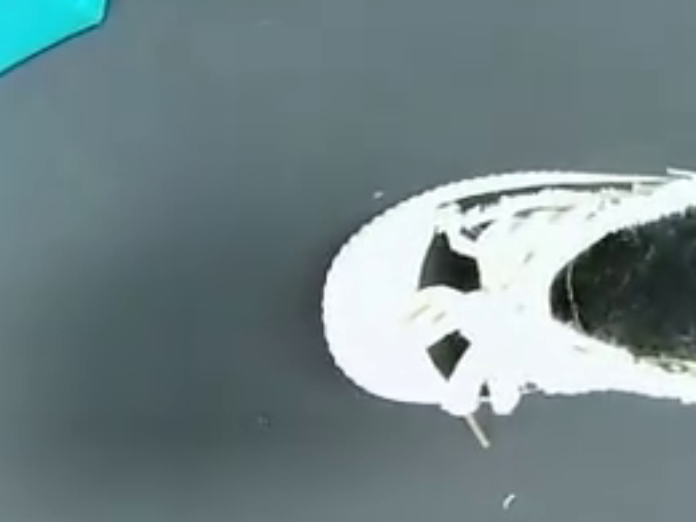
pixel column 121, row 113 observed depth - 31.1 centimeters
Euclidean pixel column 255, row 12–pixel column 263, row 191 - 10.4 centimeters
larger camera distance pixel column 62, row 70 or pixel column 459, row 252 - pixel column 62, row 70
